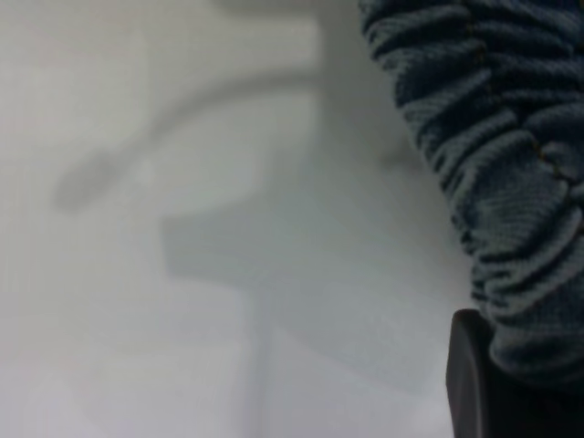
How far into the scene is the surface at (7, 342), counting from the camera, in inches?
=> around 10.8in
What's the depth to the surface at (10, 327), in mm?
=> around 272mm
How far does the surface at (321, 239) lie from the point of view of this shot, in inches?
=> around 10.4in
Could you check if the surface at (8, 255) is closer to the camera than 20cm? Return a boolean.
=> false
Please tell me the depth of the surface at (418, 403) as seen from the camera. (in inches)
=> around 11.2in
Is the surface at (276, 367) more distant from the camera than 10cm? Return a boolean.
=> true
